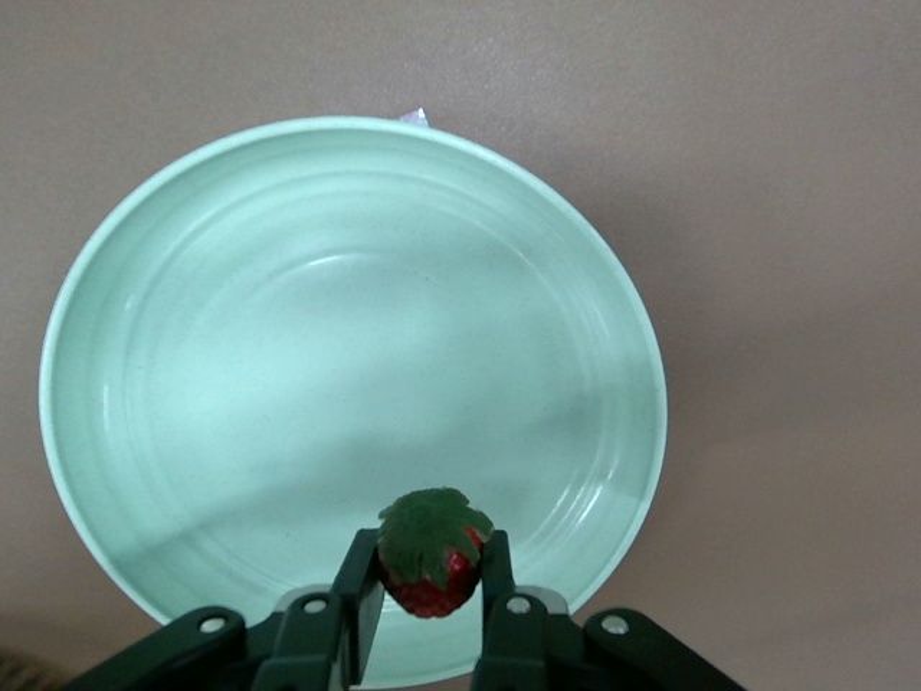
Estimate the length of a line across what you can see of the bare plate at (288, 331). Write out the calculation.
Physical span ≈ 18.4 cm
Edge pixels: (39, 378), (659, 356)
Span in the image = √((659 - 39)² + (378 - 356)²) = 620 px
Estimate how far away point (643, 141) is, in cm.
18.3
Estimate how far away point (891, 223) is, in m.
0.195
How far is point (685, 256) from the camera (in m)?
0.195
